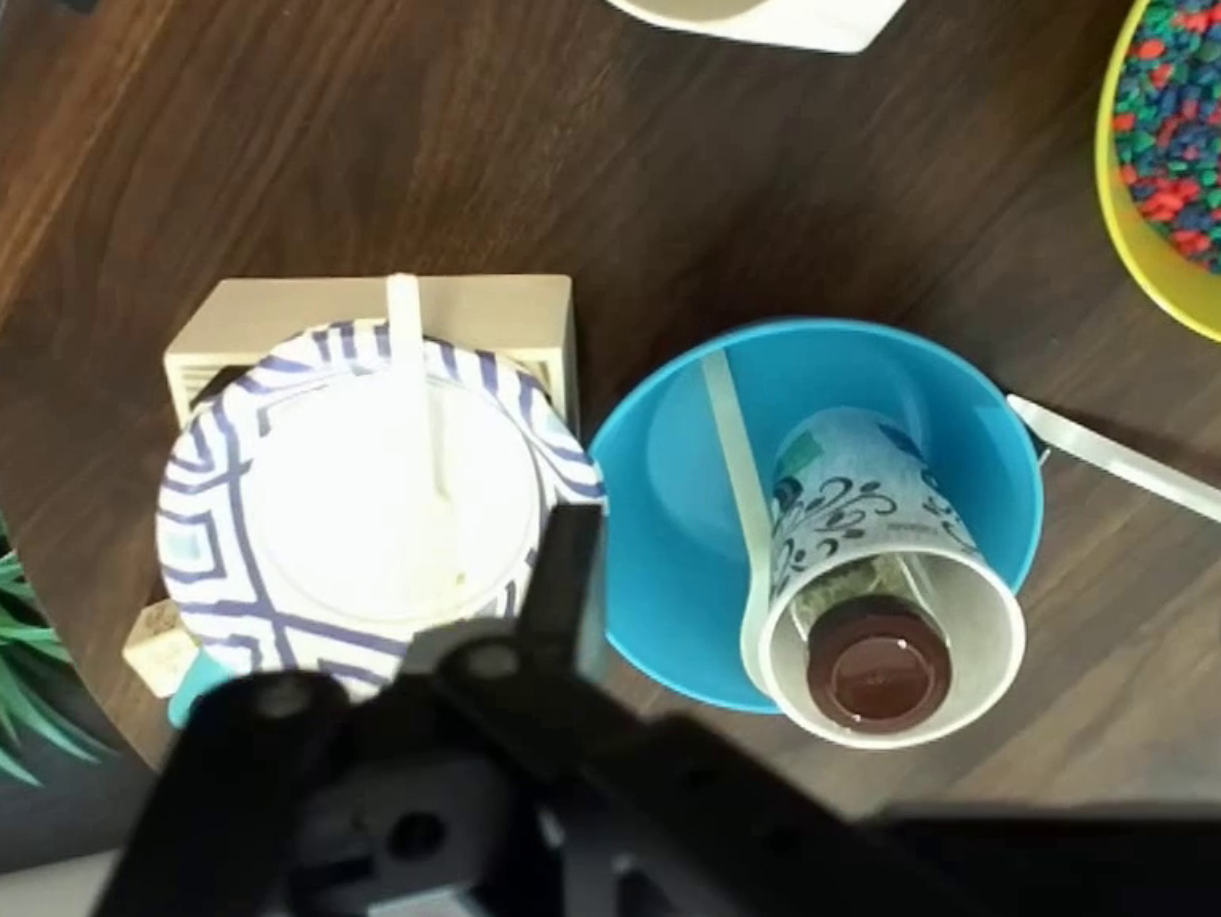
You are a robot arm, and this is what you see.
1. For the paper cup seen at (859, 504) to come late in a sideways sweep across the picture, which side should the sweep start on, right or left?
Left
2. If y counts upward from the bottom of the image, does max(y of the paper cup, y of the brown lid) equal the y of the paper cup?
Yes
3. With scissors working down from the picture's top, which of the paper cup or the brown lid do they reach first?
The paper cup
